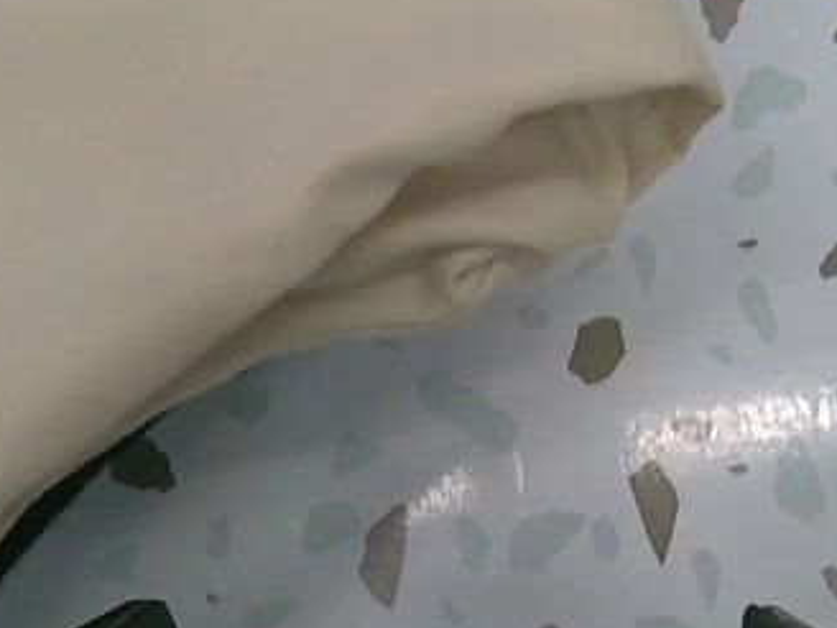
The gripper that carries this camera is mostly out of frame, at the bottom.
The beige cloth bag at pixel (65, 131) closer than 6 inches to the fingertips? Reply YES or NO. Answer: YES
